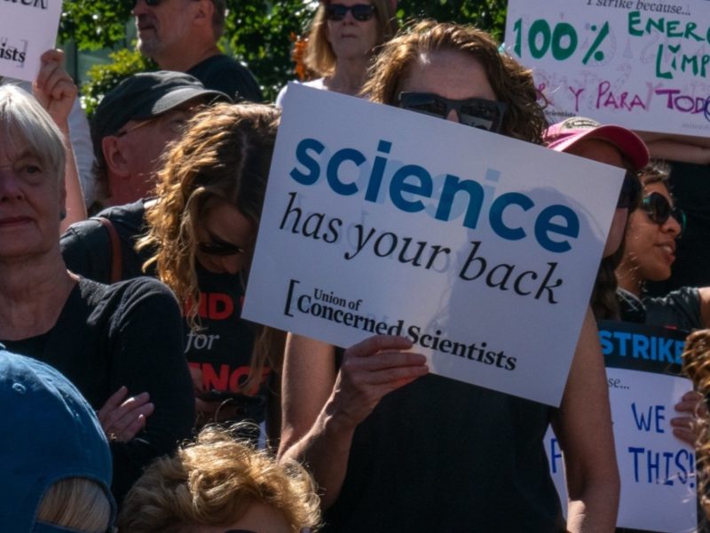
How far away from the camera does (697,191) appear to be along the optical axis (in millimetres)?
5616

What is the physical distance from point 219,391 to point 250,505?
101 cm

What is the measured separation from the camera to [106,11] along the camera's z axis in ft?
33.8

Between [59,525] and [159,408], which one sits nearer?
[59,525]

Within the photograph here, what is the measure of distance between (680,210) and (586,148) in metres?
1.78

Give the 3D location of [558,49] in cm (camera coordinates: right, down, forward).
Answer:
(74, -79, 520)

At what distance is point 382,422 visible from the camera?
285 centimetres

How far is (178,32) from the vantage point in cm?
590

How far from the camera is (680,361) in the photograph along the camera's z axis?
3889 millimetres

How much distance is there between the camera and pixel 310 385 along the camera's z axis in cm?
288

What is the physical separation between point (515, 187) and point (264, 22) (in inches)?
268

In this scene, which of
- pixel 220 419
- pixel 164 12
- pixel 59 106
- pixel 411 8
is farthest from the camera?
pixel 411 8

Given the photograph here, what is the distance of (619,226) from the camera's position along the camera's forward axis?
3.71 meters

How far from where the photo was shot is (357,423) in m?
2.67

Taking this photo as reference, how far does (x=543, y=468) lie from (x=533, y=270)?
0.42m

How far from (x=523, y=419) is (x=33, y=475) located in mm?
1247

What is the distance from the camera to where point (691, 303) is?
449 cm

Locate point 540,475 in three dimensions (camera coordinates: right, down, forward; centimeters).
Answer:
(37, 42, 287)

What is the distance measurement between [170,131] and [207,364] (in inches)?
49.2

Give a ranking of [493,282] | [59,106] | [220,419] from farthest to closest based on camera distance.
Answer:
[59,106]
[220,419]
[493,282]

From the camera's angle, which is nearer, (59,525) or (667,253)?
(59,525)

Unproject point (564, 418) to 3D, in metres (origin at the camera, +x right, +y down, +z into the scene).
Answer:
(0.43, 0.31, 2.94)
